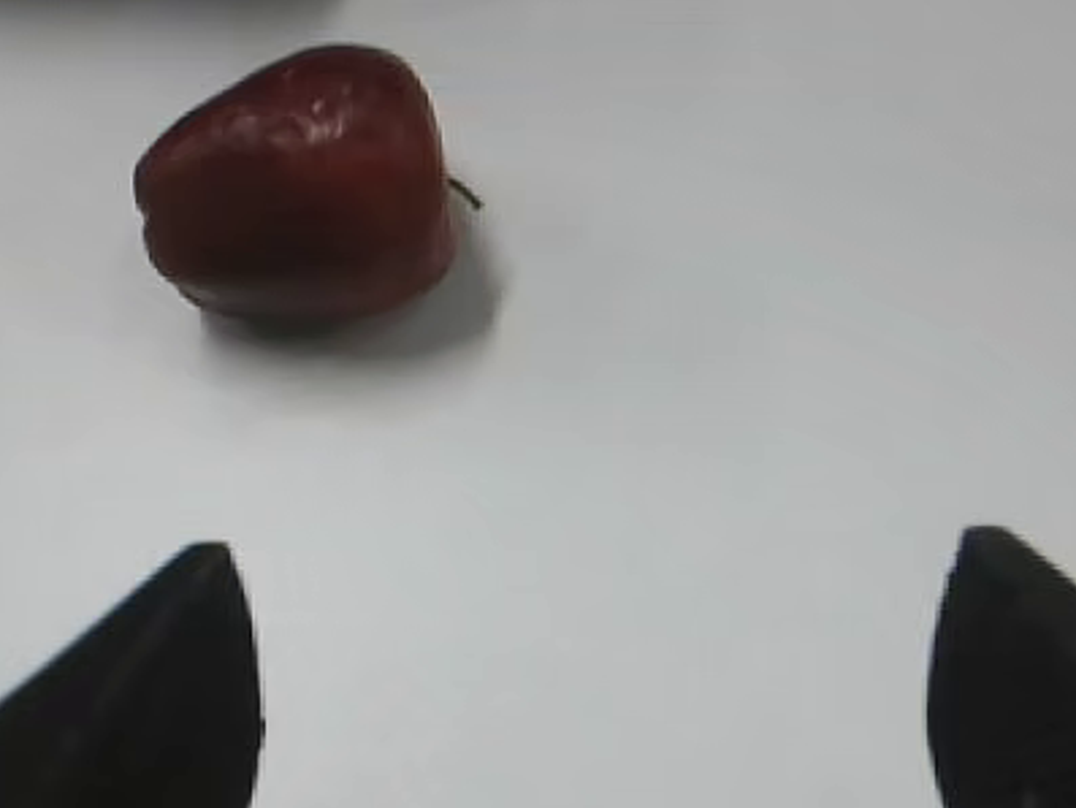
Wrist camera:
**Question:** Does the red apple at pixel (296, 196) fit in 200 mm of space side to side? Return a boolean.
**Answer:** true

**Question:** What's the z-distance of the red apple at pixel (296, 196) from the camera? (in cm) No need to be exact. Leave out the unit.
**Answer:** 32

